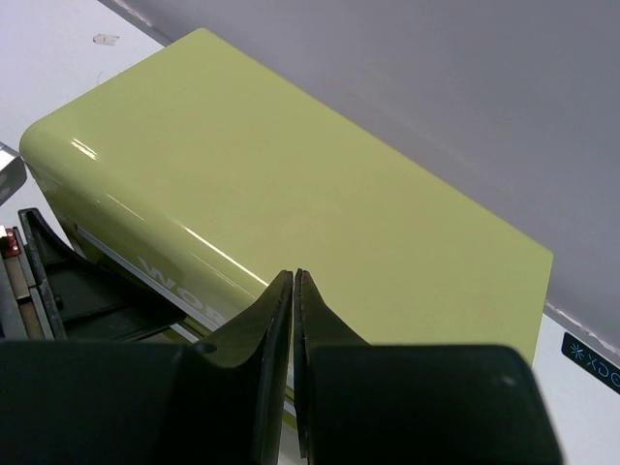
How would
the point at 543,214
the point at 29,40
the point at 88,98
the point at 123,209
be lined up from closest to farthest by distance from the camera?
1. the point at 123,209
2. the point at 88,98
3. the point at 543,214
4. the point at 29,40

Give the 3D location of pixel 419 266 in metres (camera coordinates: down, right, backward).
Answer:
(0.015, 0.059, -0.203)

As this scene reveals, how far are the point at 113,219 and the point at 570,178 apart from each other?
16.40 inches

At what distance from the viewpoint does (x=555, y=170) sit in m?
0.386

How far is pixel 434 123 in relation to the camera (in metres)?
0.425

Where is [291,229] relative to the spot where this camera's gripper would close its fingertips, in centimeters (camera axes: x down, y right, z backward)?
(-2.1, -0.3, -4.4)

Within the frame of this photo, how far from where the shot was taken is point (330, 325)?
9.2 cm

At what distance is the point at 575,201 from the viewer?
0.396 metres

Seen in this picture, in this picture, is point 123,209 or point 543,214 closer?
point 123,209

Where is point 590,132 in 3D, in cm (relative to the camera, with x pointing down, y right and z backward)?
(-9.8, 25.8, -34.6)

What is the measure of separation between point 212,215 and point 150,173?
1.48 inches

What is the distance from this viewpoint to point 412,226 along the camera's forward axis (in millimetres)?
215

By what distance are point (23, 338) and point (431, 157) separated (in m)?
0.423

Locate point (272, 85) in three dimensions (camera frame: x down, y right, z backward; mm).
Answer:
(-98, -24, -243)

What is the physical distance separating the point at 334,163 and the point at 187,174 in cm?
8.4

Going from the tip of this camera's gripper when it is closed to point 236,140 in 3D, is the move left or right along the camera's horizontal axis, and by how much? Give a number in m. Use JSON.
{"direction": "left", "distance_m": 0.035}

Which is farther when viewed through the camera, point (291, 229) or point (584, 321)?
point (584, 321)

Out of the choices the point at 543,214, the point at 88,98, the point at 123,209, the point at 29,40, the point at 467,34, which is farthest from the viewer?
the point at 29,40

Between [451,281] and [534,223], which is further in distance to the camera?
[534,223]

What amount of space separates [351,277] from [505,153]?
0.306 meters

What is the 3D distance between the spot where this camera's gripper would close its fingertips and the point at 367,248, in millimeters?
63

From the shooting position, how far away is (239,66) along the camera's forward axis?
9.58 inches

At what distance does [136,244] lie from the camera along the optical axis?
191mm

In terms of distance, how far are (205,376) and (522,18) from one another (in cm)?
39.1

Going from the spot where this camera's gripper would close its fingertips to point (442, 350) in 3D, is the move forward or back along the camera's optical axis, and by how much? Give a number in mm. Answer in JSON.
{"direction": "back", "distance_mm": 115}

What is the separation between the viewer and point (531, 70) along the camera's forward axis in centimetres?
33.9

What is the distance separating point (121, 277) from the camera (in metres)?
0.259
